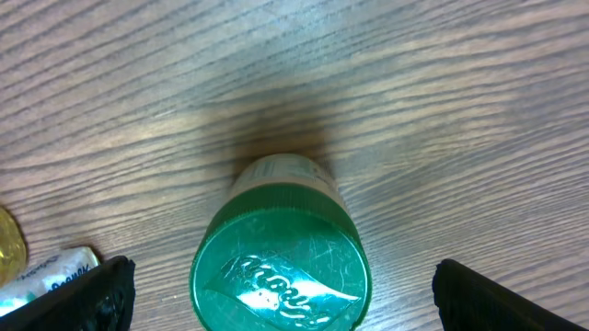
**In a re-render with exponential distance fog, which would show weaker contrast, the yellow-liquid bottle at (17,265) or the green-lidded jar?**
the yellow-liquid bottle

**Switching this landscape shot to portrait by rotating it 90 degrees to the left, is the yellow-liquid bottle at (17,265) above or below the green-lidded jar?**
below

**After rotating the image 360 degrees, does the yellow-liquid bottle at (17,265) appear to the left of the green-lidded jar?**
yes

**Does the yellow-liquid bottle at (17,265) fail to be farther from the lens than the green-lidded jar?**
no

